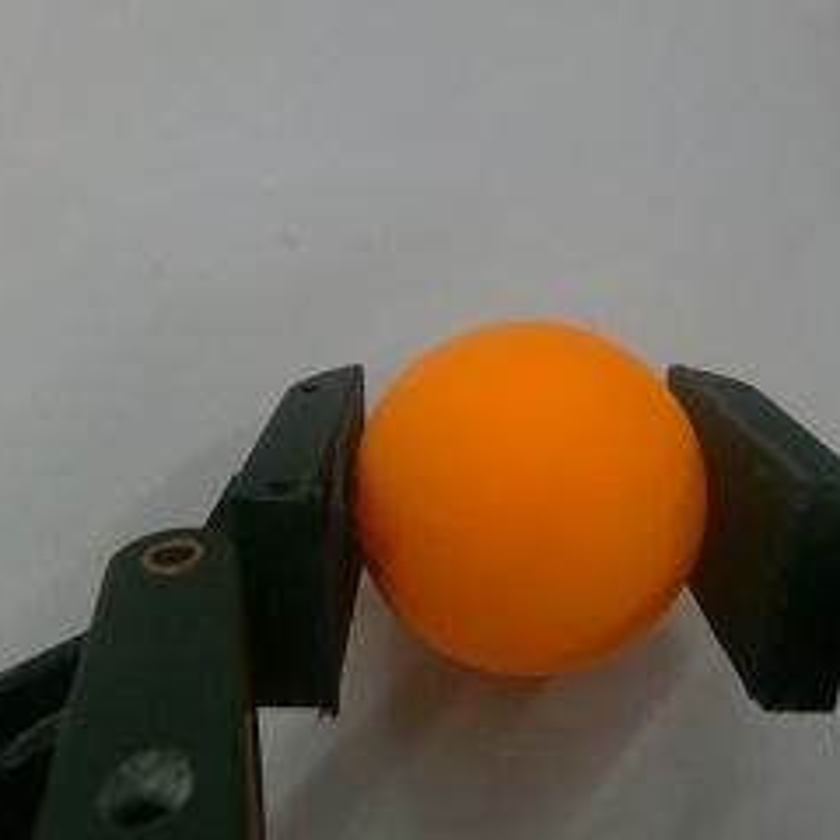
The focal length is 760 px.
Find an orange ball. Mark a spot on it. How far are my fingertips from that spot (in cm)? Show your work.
Where the fingertips would meet: at (505, 433), depth ≈ 11.2 cm
Orange ball: at (526, 463), depth ≈ 7.0 cm
Ahead = object depth − fingertip depth = 7.0 − 11.2 = -4.2 cm
Right of the fingertips ≈ -0.2 cm
Down from the fingertips ≈ 0.2 cm
Total distance = √(ahead² + right² + down²) = √((-4.2)² + (-0.2)² + 0.2²) = 4.2 cm
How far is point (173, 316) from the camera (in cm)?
13.8
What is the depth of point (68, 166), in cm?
15.7
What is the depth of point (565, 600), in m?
0.07
